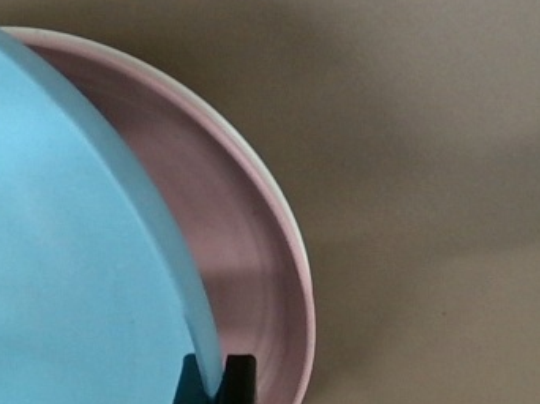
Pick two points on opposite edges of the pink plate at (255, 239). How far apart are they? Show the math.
Actual size ≈ 13.1 cm
Edge pixels: (99, 43), (312, 365)
Apparent size = sqrt((312 - 99)^2 + (365 - 43)^2) = 386 px
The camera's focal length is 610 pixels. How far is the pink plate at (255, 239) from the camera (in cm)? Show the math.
Distance = focal length * actual size / apparent size = 610 * 13.1 / 386 = 20.7 cm
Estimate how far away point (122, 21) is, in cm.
21.2
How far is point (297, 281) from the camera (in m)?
0.208
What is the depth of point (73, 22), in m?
0.214
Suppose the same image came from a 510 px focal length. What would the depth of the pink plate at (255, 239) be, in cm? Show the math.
Distance = focal length * actual size / apparent size = 510 * 13.1 / 386 = 17.3 cm
